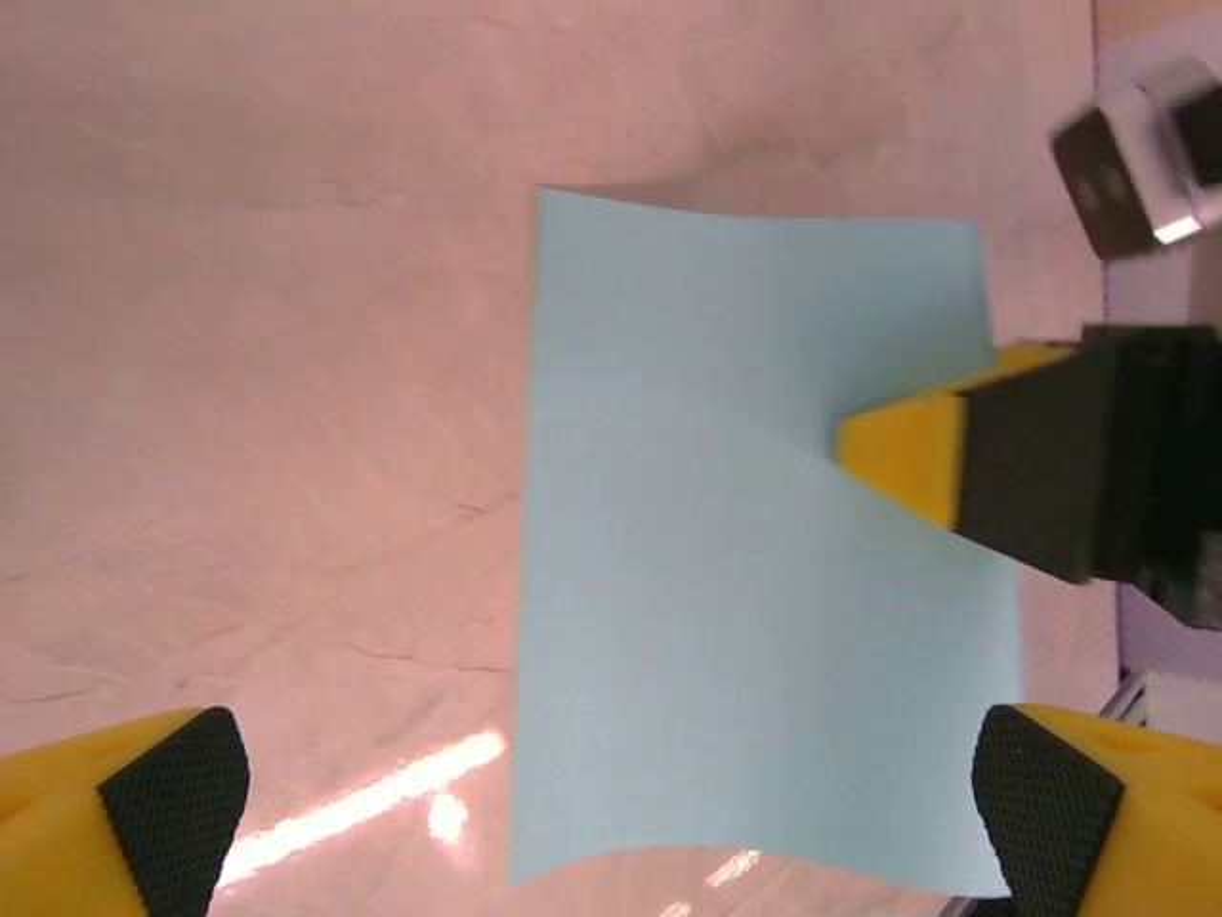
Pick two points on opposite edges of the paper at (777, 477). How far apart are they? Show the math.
True size ≈ 19.5 cm
Endpoints: (761, 848), (789, 220)
Size in pixels = √((789 − 761)² + (848 − 220)²) = 629 px
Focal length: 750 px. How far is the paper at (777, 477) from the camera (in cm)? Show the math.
Distance = focal length × true size ÷ size in pixels = 750 × 19.5 ÷ 629 = 23.3 cm
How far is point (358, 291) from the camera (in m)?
0.171
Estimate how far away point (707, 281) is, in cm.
23.2
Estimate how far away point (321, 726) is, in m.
0.166
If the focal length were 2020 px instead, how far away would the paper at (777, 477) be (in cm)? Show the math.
Distance = focal length × true size ÷ size in pixels = 2020 × 19.5 ÷ 629 = 62.6 cm
